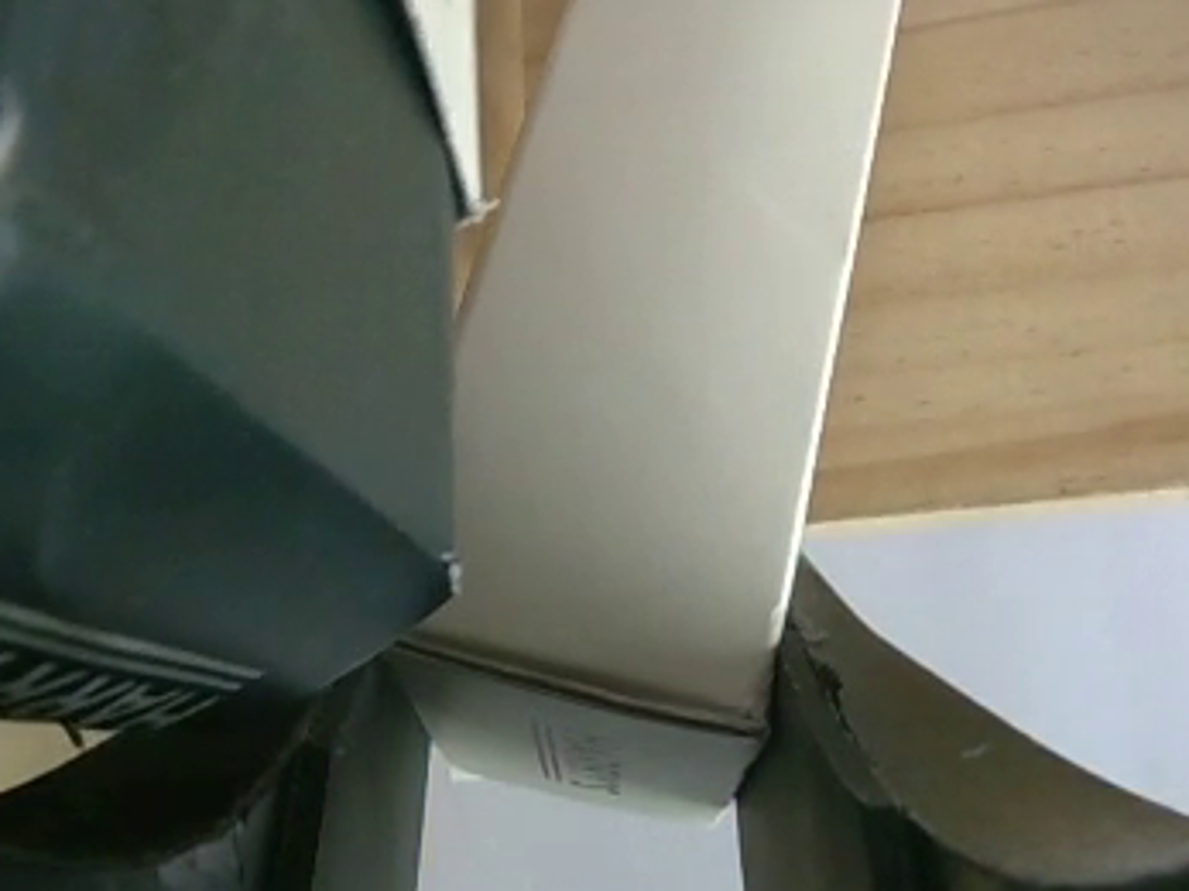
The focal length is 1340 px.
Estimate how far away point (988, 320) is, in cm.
19.1
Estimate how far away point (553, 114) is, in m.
0.125
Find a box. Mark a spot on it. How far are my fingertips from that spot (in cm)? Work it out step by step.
Where the fingertips would meet: at (577, 551), depth ≈ 14.9 cm
Box: at (663, 275), depth ≈ 11.7 cm
Forward = object depth - fingertip depth = 11.7 - 14.9 = -3.2 cm
Right of the fingertips ≈ 0.7 cm
Down from the fingertips ≈ -2.8 cm
Straight-line distance = √(forward² + right² + down²) = √((-3.2)² + 0.7² + (-2.8)²) = 4.3 cm
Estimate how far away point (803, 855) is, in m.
0.090
